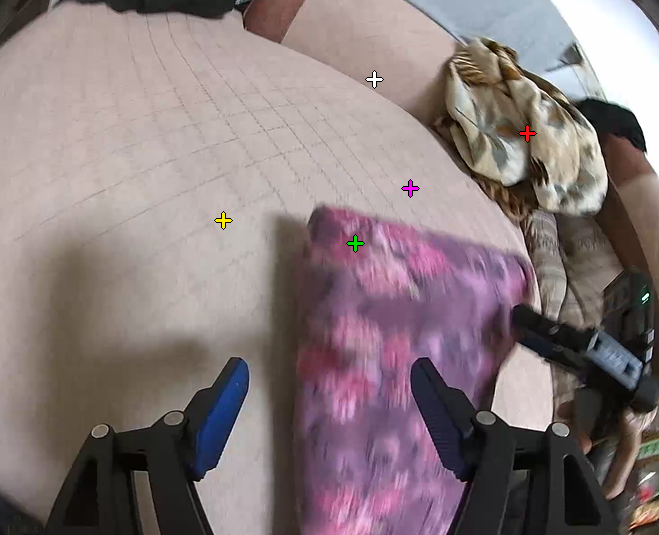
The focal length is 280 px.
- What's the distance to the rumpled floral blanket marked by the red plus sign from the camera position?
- approximately 41.7 cm
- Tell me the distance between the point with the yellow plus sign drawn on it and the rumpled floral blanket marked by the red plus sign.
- approximately 58.9 cm
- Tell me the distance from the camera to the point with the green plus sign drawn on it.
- approximately 16.5 cm
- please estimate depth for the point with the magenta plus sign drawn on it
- approximately 34.9 cm
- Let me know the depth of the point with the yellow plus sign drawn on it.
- approximately 18.6 cm
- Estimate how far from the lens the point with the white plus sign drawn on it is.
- approximately 46.2 cm
